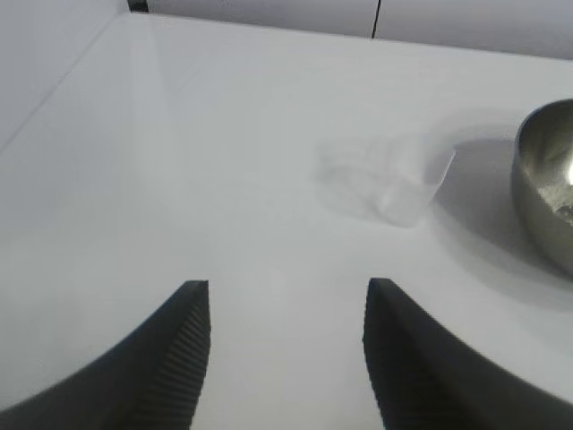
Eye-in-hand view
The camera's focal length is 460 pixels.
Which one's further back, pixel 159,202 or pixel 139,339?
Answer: pixel 159,202
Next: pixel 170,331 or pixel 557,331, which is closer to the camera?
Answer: pixel 170,331
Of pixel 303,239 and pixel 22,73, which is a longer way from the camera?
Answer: pixel 22,73
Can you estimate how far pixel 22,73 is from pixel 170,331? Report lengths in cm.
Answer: 57.2
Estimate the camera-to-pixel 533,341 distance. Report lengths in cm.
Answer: 40.5
